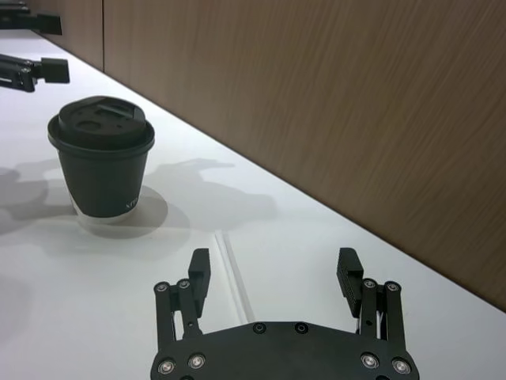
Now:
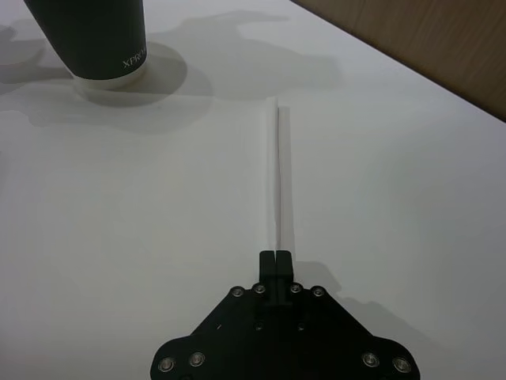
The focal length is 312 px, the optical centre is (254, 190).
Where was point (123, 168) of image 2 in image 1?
[130, 289]
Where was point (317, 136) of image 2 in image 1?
[269, 256]
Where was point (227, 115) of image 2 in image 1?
[203, 242]
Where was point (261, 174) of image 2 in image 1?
[235, 287]
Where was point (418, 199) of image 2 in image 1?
[341, 297]
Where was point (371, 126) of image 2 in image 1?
[303, 246]
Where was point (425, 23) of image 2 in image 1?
[327, 176]
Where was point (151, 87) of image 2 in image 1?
[142, 221]
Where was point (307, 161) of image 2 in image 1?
[265, 275]
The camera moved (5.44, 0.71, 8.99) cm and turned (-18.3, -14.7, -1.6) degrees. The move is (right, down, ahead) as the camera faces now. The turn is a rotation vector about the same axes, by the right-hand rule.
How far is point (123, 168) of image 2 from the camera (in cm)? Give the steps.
Match in image 1: (130, 289)
Lens distortion: small
Without the rotation = (130, 289) rotated by (18.3, 14.7, 1.6) degrees = (219, 181)
Parallax in x = 219 - 123 = 96 px
Pixels from centre = 219 - 254 = -35 px
Depth = (focal length * move right - pixels from centre * move ahead) / parallax = (312 * 5.44 - (-35) * 8.99) / 96 = (1697.28 - (-314.65)) / 96 = 2011.93 / 96 = 21.0 cm
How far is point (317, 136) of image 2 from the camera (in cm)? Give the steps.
Match in image 1: (269, 256)
Lens distortion: small
Without the rotation = (269, 256) rotated by (18.3, 14.7, 1.6) degrees = (351, 157)
Parallax in x = 351 - 317 = 34 px
Pixels from centre = 351 - 254 = 97 px
Depth = (focal length * move right - pixels from centre * move ahead) / parallax = (312 * 5.44 - 97 * 8.99) / 34 = (1697.28 - 872.03) / 34 = 825.25 / 34 = 24.3 cm
